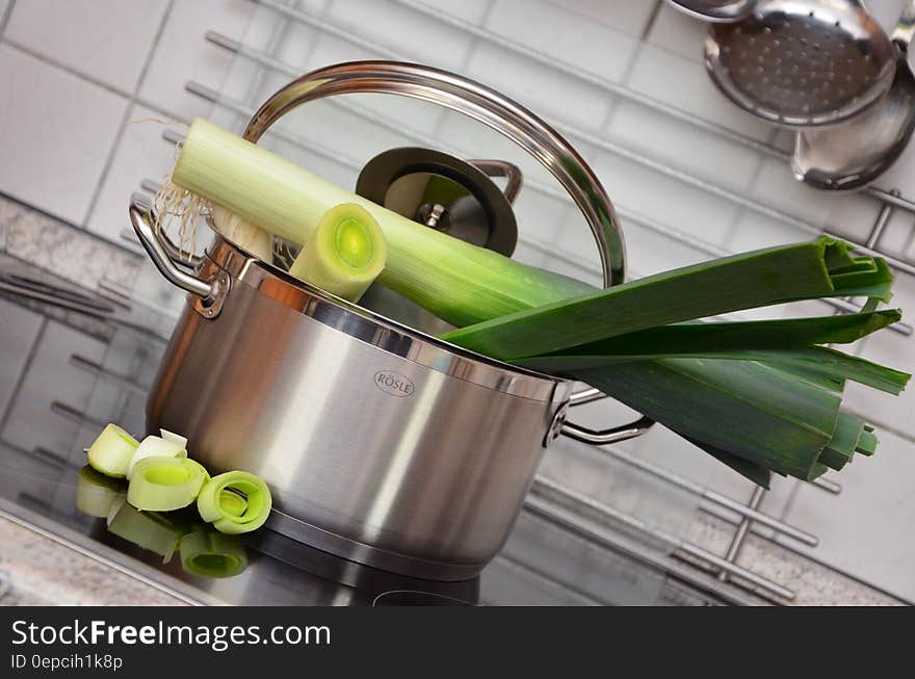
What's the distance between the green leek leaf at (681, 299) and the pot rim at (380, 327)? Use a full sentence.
The vector from the green leek leaf at (681, 299) to the pot rim at (380, 327) has a length of 16.6 cm.
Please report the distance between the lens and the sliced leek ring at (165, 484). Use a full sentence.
As far as I can tell, the sliced leek ring at (165, 484) is 85.6 cm from the camera.
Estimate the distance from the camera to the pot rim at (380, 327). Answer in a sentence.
The camera's distance to the pot rim at (380, 327) comes out to 84.6 cm.
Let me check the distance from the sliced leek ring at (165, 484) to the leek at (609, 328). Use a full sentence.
The distance from the sliced leek ring at (165, 484) to the leek at (609, 328) is 26.4 cm.
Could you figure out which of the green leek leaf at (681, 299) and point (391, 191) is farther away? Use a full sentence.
For the green leek leaf at (681, 299) versus point (391, 191), the deeper object is point (391, 191).
